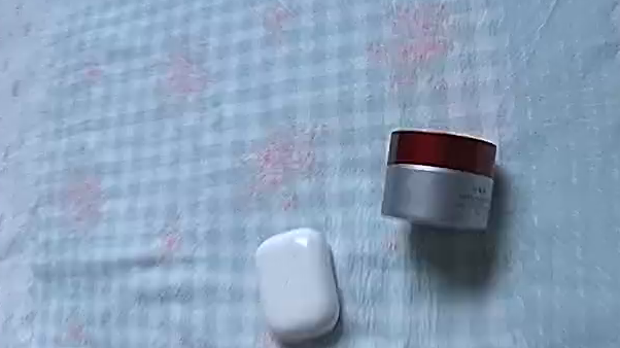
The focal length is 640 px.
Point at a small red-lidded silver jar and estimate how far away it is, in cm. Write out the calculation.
Location: (440, 176)
Endpoints: (385, 173), (493, 186)
Span in pixels = √((493 − 385)² + (186 − 173)²) = 109 px
Actual span ≈ 5.1 cm
Distance from the camera = focal length × actual span ÷ span in pixels = 640 × 5.1 ÷ 109 = 29.9 cm
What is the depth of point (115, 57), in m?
0.434
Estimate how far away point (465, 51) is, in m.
0.339
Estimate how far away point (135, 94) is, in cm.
42.0
